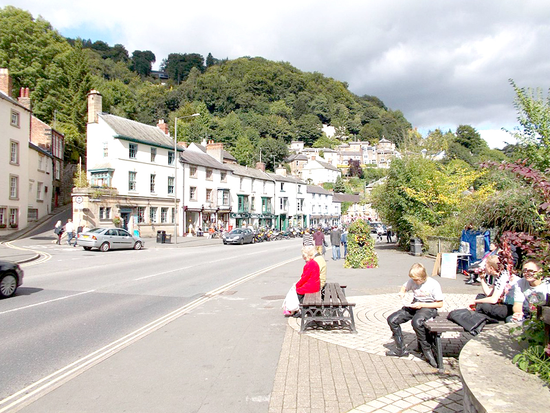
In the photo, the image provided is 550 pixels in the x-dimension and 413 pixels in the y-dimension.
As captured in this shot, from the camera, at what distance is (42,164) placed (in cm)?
3997

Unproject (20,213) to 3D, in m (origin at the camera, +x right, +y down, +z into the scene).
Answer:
(-21.24, 0.60, 34.94)

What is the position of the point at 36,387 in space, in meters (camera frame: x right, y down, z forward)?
(-2.91, 2.20, 5.10)

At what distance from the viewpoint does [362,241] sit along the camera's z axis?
17.2 m

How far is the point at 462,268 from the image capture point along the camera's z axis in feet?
52.6

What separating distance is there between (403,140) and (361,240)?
1927cm

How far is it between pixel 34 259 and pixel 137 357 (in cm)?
1682

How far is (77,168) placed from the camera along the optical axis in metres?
51.4

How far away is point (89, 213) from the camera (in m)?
34.1

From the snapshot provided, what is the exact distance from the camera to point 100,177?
3772 centimetres

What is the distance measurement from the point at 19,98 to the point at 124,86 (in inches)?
1418

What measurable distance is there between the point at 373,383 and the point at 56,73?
55308 millimetres

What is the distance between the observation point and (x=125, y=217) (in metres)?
37.9

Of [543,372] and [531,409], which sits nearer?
[531,409]

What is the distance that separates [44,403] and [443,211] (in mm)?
22775

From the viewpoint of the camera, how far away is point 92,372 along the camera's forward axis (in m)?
5.62

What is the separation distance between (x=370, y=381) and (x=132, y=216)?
36.0 metres

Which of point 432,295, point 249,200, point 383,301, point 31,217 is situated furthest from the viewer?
point 249,200

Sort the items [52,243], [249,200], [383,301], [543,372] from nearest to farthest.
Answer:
[543,372]
[383,301]
[52,243]
[249,200]

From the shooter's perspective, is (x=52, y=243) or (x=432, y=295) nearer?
(x=432, y=295)

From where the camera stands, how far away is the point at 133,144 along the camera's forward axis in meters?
38.8

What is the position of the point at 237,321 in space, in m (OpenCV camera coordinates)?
(-0.76, 2.32, 8.43)

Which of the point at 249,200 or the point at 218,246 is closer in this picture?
the point at 218,246
